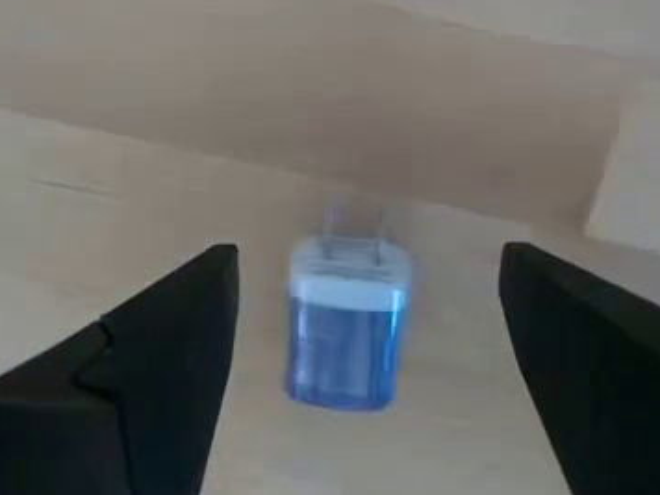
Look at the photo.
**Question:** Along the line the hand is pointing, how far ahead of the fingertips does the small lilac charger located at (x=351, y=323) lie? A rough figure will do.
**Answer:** Approximately 1in.

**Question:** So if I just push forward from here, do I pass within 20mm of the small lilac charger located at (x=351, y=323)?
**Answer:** nope

